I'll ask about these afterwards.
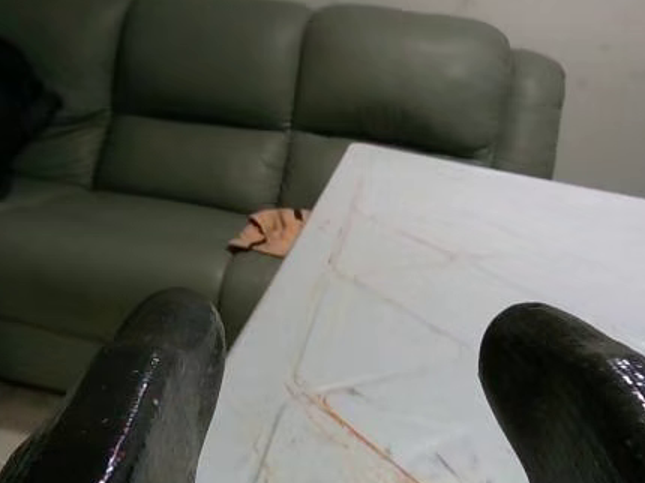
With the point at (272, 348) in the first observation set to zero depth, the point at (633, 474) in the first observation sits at -25.2 cm.
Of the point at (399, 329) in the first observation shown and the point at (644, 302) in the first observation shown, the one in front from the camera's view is the point at (399, 329) in the first observation shown.
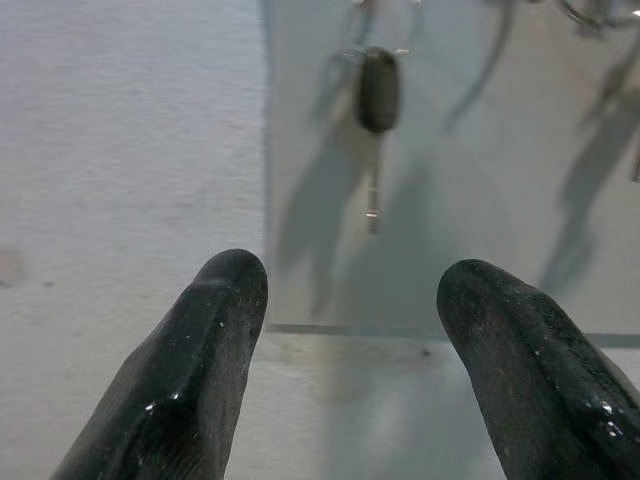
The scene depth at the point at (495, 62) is 18.3 cm.
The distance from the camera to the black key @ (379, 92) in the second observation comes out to 16.2 cm.
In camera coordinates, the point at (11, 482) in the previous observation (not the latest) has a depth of 5.9 cm.
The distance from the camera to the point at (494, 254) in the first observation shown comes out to 50.8 cm.
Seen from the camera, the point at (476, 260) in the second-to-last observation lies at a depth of 49.0 cm.
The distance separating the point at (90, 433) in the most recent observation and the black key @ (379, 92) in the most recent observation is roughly 14.6 cm.
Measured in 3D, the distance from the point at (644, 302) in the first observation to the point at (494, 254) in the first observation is 11.6 cm.
